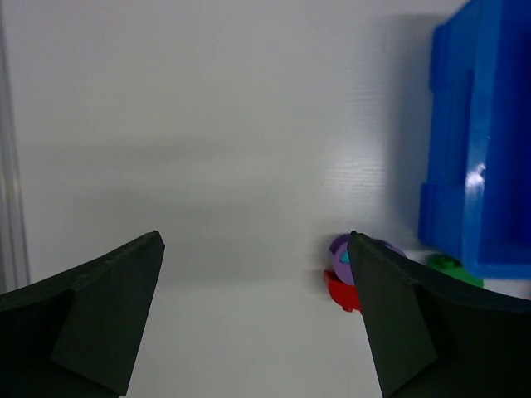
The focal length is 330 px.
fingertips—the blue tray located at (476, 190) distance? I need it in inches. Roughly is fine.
6in
